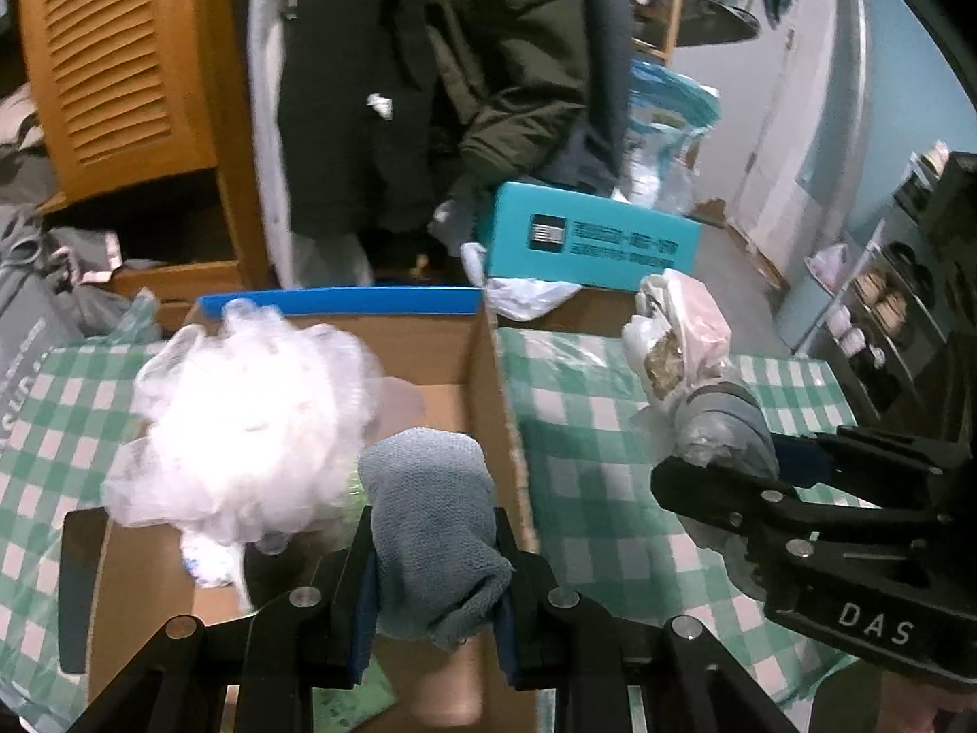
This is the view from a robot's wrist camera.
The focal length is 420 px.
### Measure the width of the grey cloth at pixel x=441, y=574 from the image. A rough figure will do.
3cm

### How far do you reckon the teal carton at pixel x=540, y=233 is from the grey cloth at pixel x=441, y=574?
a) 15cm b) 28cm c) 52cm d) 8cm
c

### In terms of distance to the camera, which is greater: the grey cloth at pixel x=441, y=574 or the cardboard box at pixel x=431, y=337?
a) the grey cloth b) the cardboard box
b

